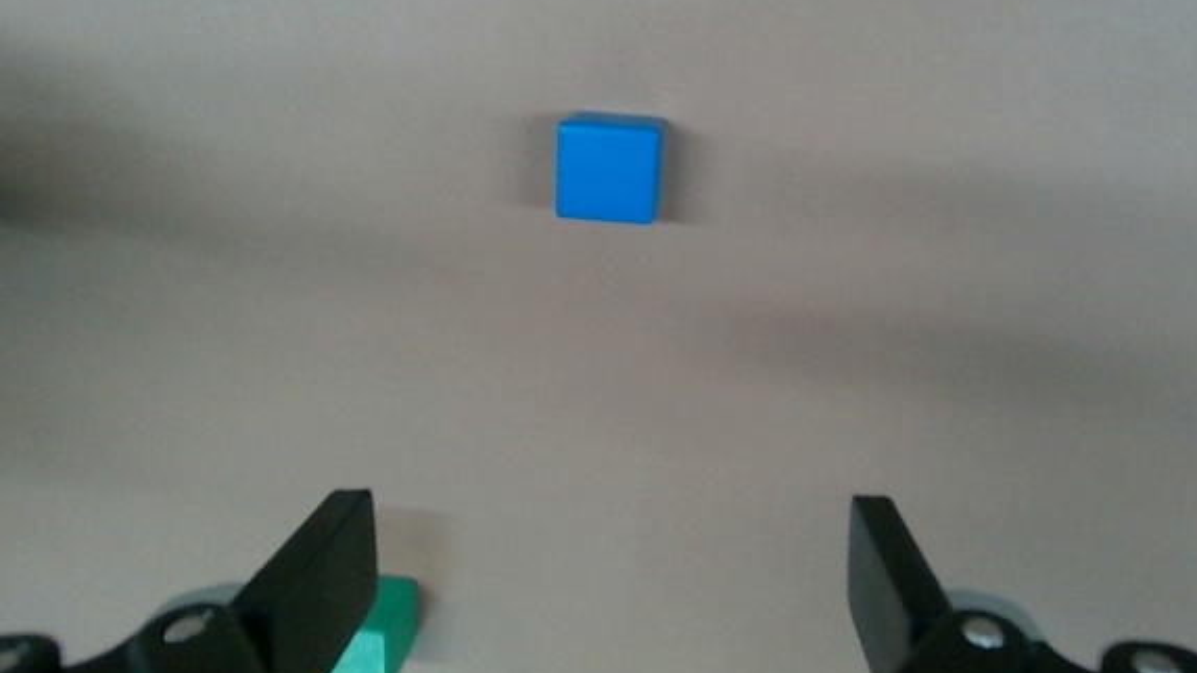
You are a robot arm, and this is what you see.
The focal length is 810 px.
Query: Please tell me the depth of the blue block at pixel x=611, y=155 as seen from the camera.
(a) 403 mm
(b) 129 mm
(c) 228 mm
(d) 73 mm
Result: (a)
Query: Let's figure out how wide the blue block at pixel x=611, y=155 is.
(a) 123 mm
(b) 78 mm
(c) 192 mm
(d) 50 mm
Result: (d)
